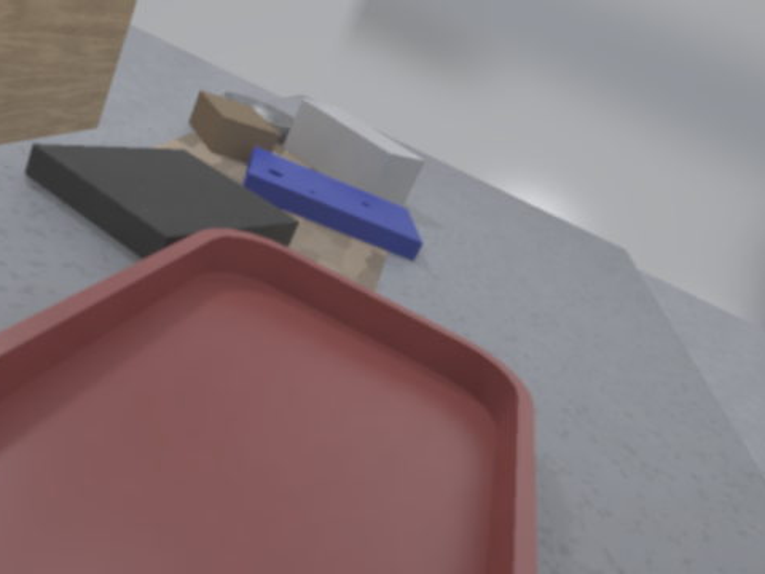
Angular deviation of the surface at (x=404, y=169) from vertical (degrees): 0°
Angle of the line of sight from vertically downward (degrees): 71°
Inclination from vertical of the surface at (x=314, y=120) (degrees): 0°
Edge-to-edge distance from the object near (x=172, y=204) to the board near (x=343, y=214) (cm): 4.3 centimeters
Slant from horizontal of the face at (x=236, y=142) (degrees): 90°
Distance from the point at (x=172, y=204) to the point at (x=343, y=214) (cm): 19.4 centimeters
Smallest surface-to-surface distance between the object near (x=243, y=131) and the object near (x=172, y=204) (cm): 10.2 centimeters
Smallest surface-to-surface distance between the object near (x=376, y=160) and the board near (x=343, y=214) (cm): 2.3 centimeters
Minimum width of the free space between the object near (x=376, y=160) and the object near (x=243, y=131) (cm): 6.2 centimeters
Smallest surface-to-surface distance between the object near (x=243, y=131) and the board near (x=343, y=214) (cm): 0.5 centimeters
